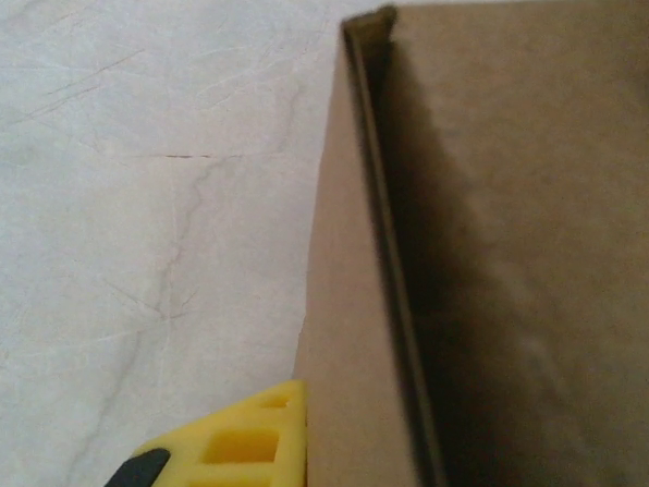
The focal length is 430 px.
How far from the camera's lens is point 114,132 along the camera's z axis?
0.587 ft

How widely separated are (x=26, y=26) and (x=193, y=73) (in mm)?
79

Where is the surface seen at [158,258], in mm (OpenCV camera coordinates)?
(-63, 6, 162)

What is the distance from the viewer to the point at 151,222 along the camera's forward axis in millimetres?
167

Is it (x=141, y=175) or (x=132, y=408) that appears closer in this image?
(x=132, y=408)

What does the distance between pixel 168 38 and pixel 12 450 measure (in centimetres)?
18.0

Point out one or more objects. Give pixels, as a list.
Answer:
- box (497,251)

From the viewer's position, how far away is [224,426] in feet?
0.229

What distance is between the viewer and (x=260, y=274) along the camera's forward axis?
16.6cm

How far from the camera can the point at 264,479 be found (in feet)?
0.187

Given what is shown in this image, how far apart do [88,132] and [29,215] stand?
0.138 feet

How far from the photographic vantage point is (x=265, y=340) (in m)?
0.157

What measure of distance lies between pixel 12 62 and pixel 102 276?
111mm

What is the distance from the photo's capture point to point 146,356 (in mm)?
148

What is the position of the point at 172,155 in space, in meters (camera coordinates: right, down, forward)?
(-0.064, -0.037, 0.179)

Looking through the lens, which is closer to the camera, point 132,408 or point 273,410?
point 273,410

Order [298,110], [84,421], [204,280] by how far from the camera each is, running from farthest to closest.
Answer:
1. [298,110]
2. [204,280]
3. [84,421]

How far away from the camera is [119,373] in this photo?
0.144 metres
